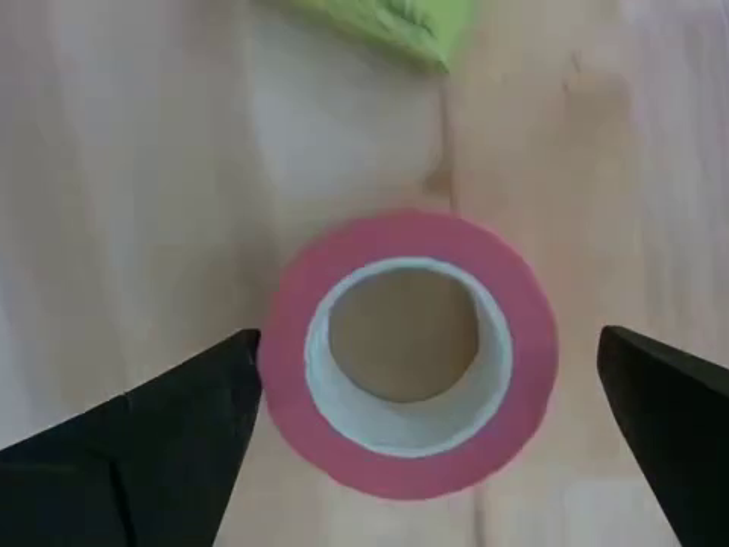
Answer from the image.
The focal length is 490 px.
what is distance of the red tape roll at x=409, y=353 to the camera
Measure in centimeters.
12.8 centimeters from the camera.
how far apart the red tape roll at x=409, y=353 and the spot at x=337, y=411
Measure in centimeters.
It comes to 2.8 centimeters.
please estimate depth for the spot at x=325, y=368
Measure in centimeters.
About 11.4 centimeters from the camera.
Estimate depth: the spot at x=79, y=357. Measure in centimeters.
13.4 centimeters from the camera.
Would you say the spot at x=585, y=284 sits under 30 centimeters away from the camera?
yep
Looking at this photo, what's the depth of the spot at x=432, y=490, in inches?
Its depth is about 4.2 inches.
